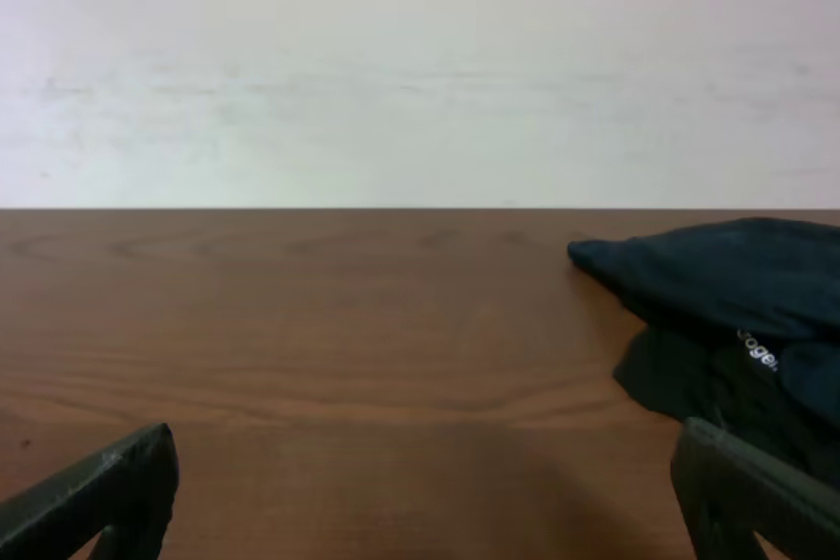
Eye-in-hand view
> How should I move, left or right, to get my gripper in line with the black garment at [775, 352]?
Right
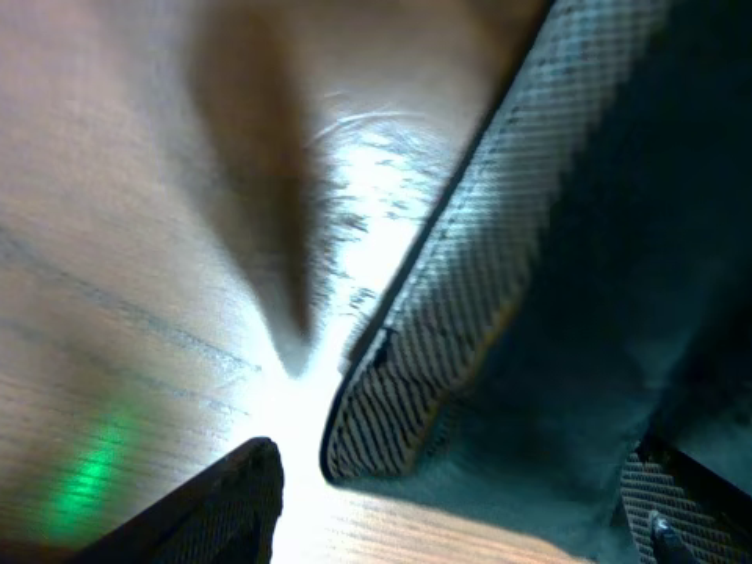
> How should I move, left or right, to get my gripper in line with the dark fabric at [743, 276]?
Right
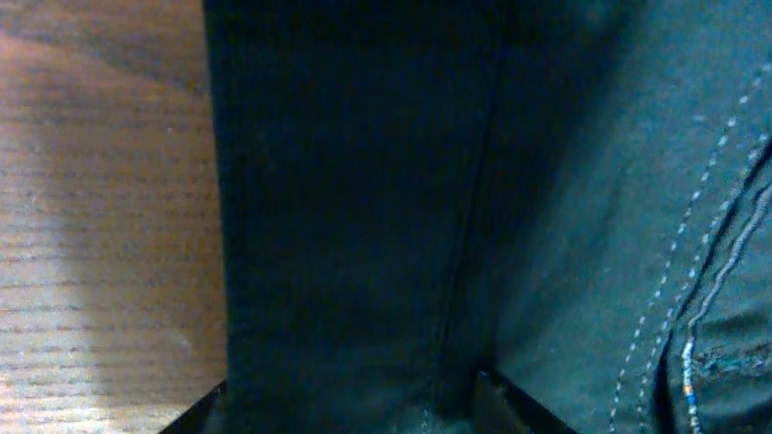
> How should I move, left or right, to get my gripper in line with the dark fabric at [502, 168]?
Right
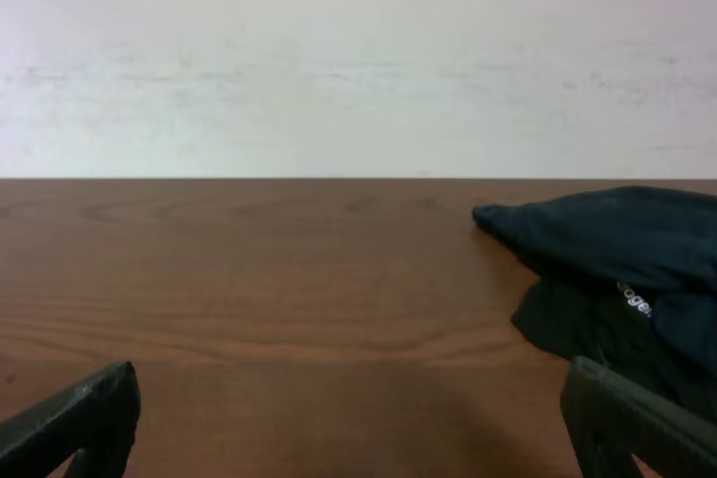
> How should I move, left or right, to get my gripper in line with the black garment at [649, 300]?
Right
